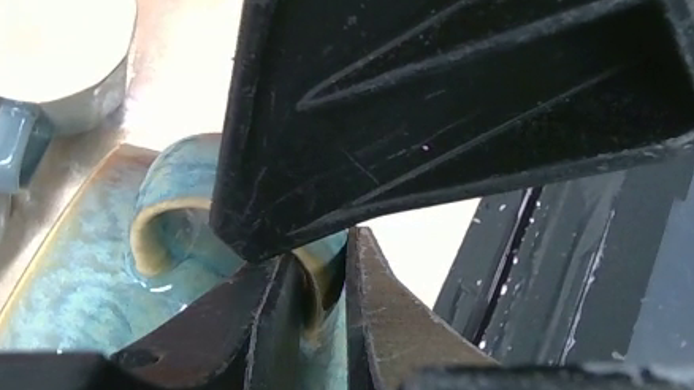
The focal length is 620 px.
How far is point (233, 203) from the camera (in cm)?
10.3
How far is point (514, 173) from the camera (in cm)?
8.9
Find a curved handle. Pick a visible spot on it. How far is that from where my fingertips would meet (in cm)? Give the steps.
Where the fingertips would meet: at (324, 234), depth ≈ 14.8 cm
Curved handle: at (22, 130), depth ≈ 26.9 cm
Ahead = object depth - fingertip depth = 26.9 - 14.8 = 12.1 cm
Right of the fingertips ≈ -13.9 cm
Down from the fingertips ≈ -2.5 cm
Straight-line distance = √(ahead² + right² + down²) = √(12.1² + (-13.9)² + (-2.5)²) = 18.6 cm
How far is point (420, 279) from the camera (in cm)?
42.4
